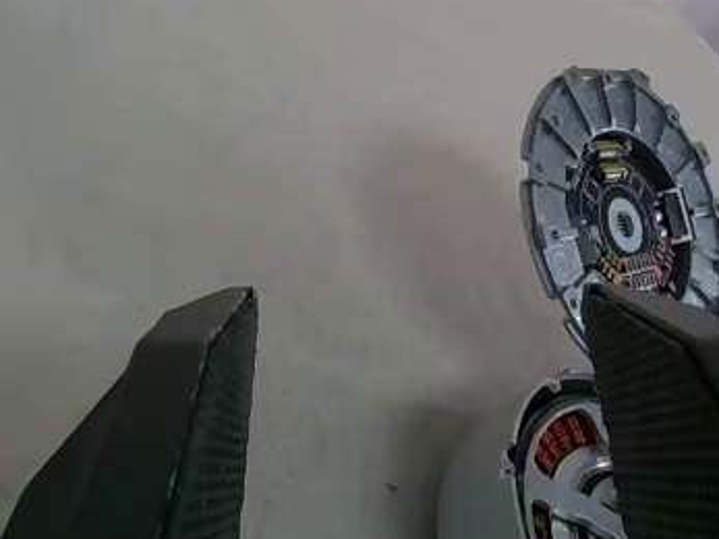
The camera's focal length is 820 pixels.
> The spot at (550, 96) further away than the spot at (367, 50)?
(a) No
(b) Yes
(a) No
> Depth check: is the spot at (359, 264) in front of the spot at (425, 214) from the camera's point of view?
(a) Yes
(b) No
(a) Yes
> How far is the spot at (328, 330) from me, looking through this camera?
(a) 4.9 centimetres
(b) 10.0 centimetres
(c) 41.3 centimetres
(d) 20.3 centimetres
(d) 20.3 centimetres
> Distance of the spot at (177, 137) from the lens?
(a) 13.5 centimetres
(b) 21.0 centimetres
(b) 21.0 centimetres
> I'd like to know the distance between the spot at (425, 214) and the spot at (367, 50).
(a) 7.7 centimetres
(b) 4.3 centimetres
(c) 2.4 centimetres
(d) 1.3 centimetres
(a) 7.7 centimetres
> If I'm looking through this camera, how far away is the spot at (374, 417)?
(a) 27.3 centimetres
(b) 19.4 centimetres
(b) 19.4 centimetres
